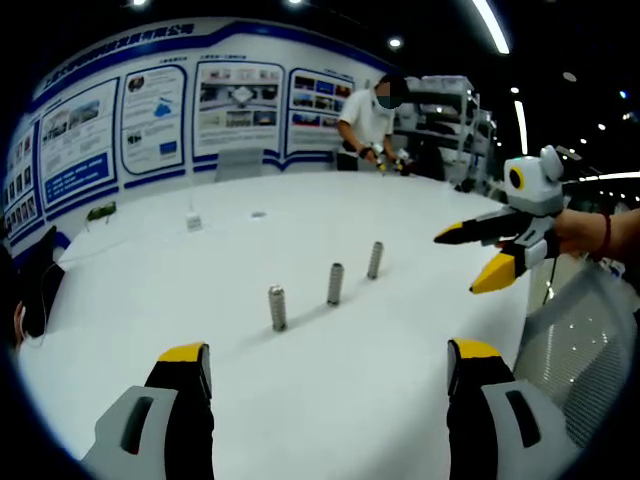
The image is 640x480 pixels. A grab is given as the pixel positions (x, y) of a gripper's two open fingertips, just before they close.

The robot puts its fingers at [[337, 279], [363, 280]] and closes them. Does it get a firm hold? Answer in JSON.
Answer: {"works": false, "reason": "slips"}

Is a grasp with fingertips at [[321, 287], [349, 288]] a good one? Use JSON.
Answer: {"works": true}

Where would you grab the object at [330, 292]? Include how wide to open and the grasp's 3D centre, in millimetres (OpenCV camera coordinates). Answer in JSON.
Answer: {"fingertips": [[323, 281], [348, 291]], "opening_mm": 35, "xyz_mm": [12, 50, 255]}

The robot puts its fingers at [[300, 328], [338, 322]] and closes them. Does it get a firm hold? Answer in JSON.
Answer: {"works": false, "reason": "misses"}

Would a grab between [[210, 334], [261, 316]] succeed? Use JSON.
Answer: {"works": false, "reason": "misses"}

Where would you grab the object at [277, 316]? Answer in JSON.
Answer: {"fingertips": [[260, 312], [296, 309]]}

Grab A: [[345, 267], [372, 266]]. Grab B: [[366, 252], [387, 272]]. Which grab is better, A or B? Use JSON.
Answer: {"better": "B", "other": "finger_hits_object"}

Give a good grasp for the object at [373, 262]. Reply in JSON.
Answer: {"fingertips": [[360, 260], [389, 262]]}

